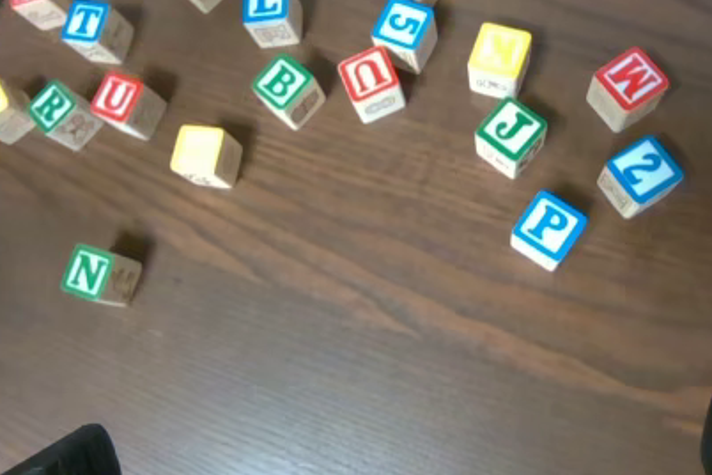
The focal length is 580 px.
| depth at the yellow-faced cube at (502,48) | 33.3 centimetres. |
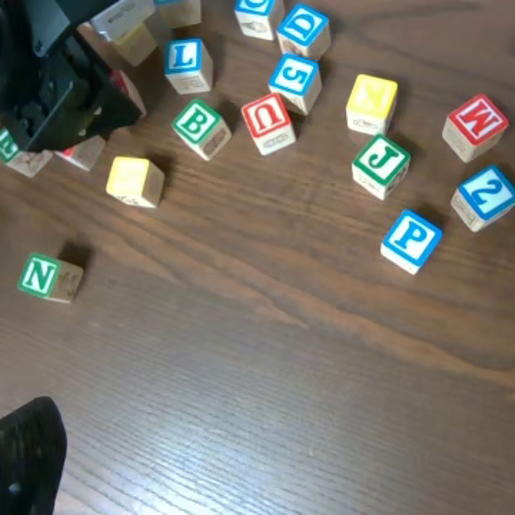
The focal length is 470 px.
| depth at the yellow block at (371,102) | 33.4 centimetres. |
